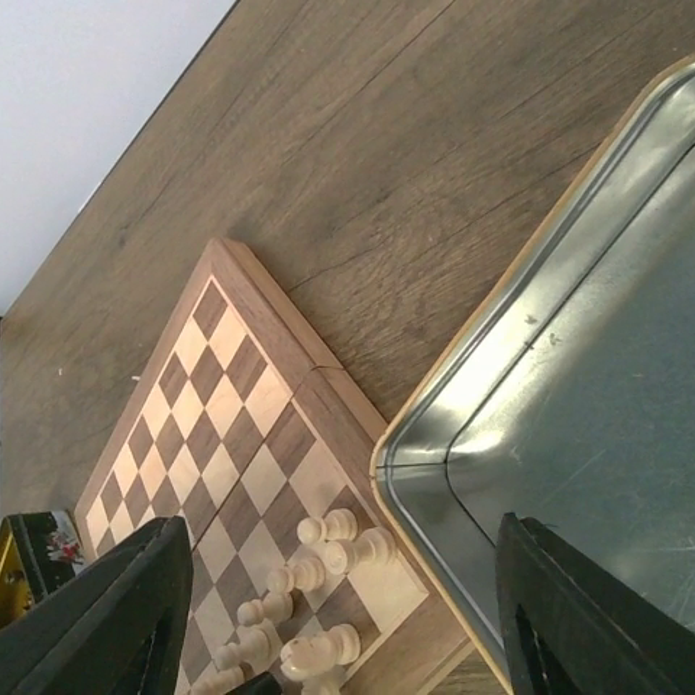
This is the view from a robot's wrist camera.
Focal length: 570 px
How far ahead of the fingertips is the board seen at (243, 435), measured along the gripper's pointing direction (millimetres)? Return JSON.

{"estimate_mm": 206}

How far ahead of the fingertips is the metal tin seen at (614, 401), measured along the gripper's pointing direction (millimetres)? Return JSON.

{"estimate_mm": 113}

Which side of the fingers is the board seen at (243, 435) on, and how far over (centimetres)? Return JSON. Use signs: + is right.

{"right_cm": -5.7}

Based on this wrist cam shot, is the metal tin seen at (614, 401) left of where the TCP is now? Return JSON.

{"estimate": false}

